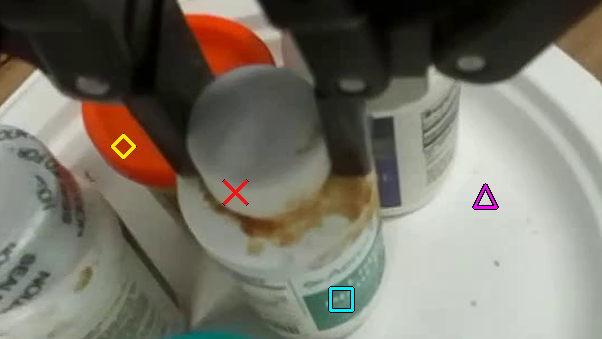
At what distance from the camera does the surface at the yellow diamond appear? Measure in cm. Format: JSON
{"estimate_cm": 21.2}

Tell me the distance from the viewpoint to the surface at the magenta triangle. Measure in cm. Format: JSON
{"estimate_cm": 25.1}

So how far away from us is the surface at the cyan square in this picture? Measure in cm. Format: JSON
{"estimate_cm": 19.7}

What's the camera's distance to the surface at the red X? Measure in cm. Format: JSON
{"estimate_cm": 15.3}

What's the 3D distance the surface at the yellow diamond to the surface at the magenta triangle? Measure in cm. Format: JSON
{"estimate_cm": 10.9}

